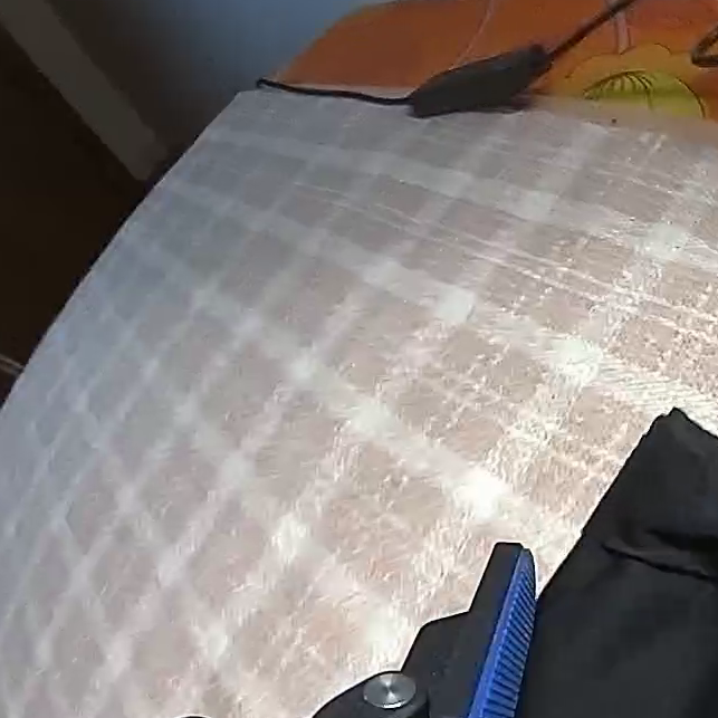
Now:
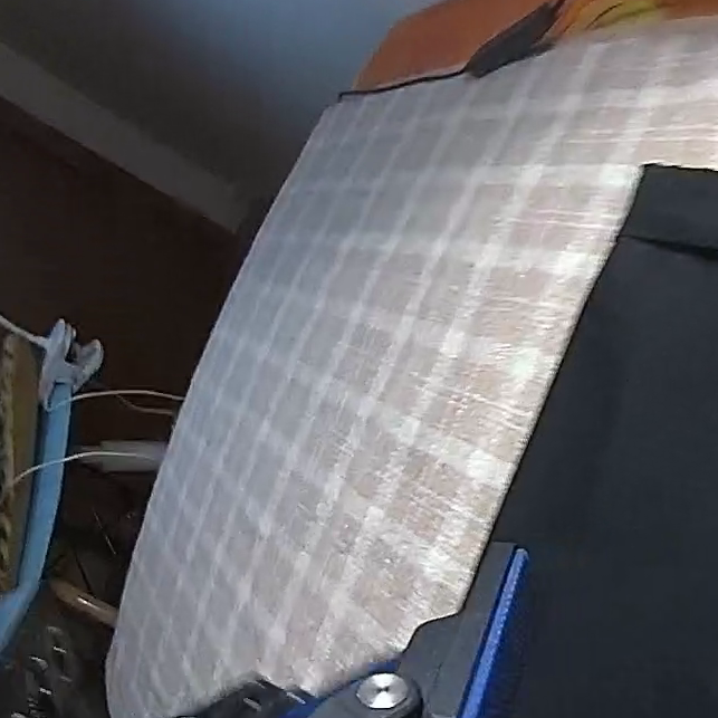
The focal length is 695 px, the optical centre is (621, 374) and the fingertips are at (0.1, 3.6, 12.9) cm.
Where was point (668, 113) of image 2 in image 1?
[689, 281]
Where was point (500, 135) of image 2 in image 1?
[425, 219]
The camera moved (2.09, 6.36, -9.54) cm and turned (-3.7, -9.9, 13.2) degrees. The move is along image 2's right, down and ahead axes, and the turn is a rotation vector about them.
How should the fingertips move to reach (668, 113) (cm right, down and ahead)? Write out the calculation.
Same point in image 1: (689, 281)
Lens distortion: small
With the camera's turn undone = (689, 281) rotated by (3.7, 9.9, -13.2) degrees = (784, 204)
Parallax in x = 784 - 668 = 116 px
Pixels from centre = 784 - 621 = 163 px
Depth = (focal length × move right - pixels from centre × move ahead) / parallax = (695 × 2.09 - 163 × (-9.54)) / 116 = (1452.55 - (-1555.02)) / 116 = 3007.57 / 116 = 25.9 cm
Right of the camera ≈ 1.8 cm
Down from the camera ≈ -10.3 cm
From the fingertips = (right, down, depth) - fingertips = (1.8, -10.3, 25.9) - (0.1, 3.6, 12.9) = (1.7, -13.9, 13.0) cm
Between the fingers? no
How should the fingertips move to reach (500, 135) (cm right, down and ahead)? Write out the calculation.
Same point in image 1: (425, 219)
Lens distortion: too large to triangulate
Depth ≈ 33.1 cm
Right of the camera ≈ -6.1 cm
Down from the camera ≈ -12.0 cm
From the fingertips = (right, down, depth) - fingertips = (-6.1, -12.0, 33.1) - (0.1, 3.6, 12.9) = (-6.2, -15.6, 20.2) cm
Between the fingers? no
